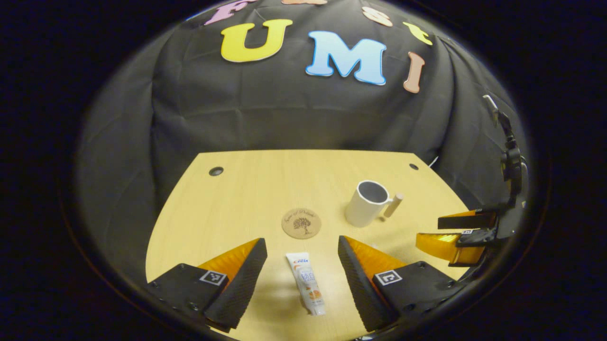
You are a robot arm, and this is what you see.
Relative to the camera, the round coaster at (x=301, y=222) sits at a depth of fourteen inches.
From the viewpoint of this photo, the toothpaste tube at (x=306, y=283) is eight inches away.
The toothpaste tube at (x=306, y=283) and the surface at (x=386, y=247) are nine inches apart.
